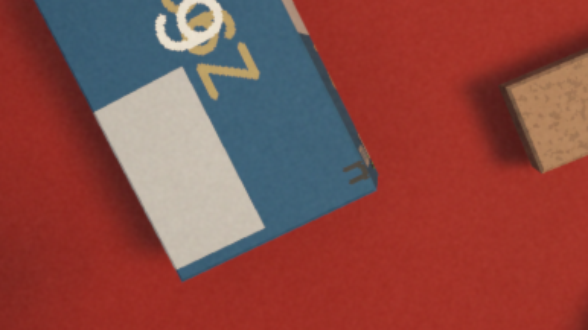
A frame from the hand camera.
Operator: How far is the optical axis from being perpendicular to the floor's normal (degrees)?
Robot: 78
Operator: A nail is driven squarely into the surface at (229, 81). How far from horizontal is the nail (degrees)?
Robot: 90
